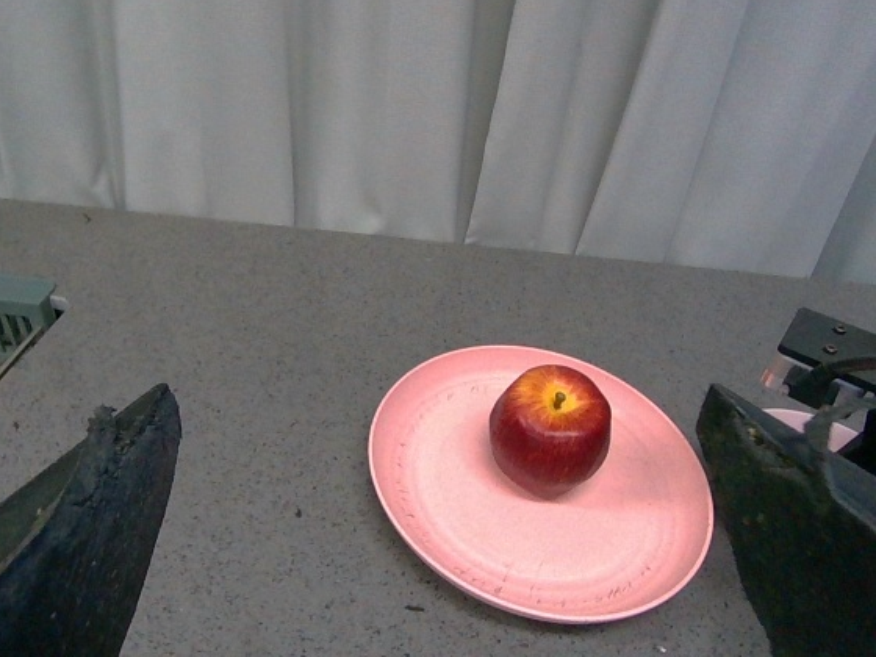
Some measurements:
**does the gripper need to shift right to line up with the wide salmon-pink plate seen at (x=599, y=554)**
yes

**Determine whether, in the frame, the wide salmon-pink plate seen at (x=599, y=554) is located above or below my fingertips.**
In the frame, the wide salmon-pink plate seen at (x=599, y=554) is below the fingertips.

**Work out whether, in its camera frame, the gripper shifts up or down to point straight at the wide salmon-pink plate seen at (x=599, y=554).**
Down, in the camera frame.

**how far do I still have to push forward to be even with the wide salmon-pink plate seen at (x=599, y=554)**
The wide salmon-pink plate seen at (x=599, y=554) is 17.6 cm ahead.

